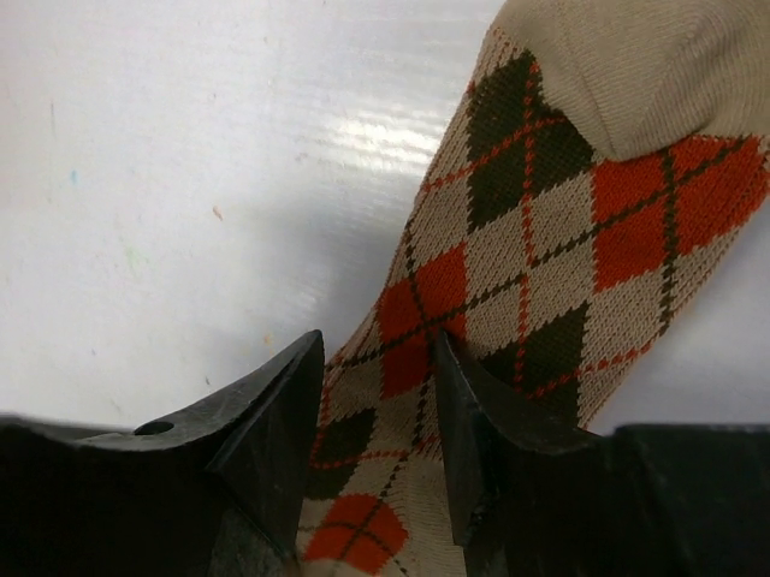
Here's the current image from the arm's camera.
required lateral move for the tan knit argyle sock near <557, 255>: right
